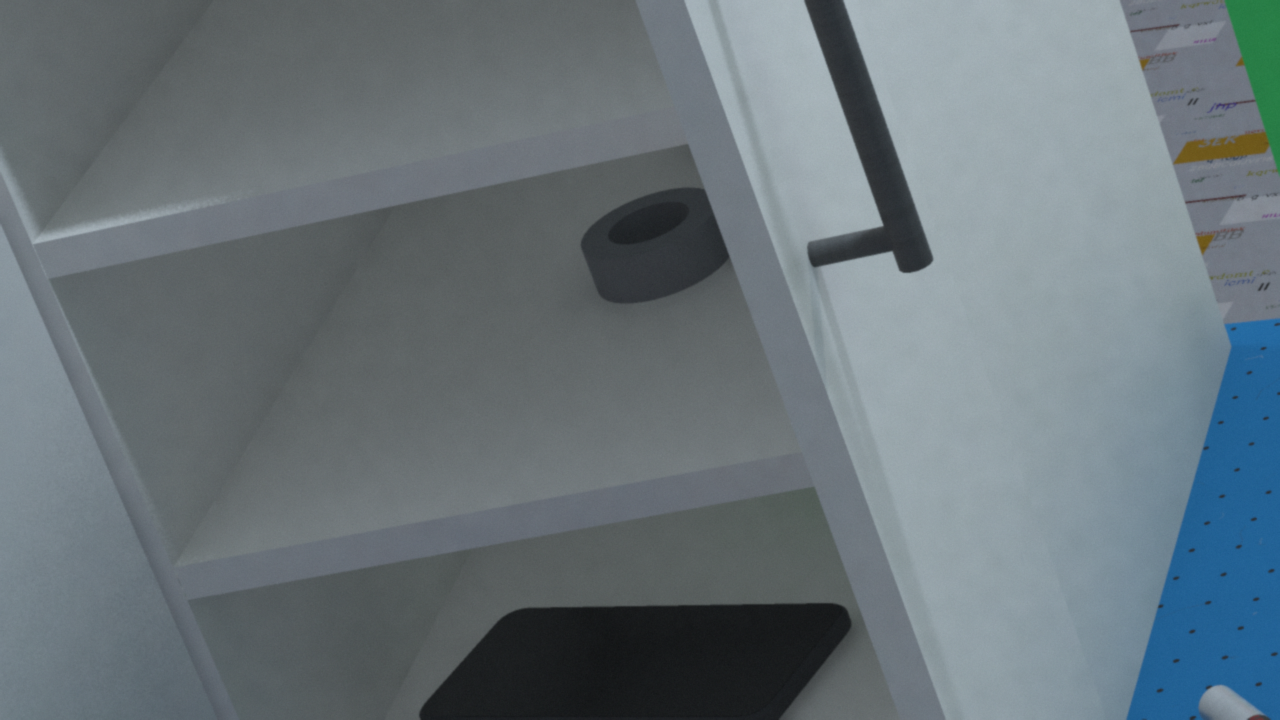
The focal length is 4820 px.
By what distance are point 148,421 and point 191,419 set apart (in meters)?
0.03

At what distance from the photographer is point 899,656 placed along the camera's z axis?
147.1 cm

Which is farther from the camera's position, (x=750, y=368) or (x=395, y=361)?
(x=395, y=361)

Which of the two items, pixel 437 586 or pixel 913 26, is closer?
pixel 913 26

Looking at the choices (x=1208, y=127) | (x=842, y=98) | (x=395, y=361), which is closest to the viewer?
(x=842, y=98)

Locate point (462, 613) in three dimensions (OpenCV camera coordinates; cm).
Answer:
(-7.0, 10.0, 190.9)

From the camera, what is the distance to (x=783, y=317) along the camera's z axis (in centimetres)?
142.2

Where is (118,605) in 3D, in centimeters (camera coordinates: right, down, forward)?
(-18.5, 8.7, 170.7)

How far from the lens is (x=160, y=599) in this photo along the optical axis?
1718 millimetres

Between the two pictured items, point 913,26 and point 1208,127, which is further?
point 1208,127

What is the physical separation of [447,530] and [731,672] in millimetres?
150

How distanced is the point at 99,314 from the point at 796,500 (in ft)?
1.09

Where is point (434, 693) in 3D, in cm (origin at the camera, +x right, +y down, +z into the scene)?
(-7.8, 12.7, 183.8)

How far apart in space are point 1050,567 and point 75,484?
0.34 metres

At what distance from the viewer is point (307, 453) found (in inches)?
69.35

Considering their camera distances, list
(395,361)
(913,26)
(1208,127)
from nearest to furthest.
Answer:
(913,26) < (395,361) < (1208,127)

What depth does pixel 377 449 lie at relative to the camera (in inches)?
68.65

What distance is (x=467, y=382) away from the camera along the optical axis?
1.77 metres

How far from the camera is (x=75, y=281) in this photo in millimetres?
1684

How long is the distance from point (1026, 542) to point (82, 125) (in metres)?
0.37

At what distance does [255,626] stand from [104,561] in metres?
0.08

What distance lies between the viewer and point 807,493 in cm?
190.0

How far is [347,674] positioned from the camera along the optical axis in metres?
1.83
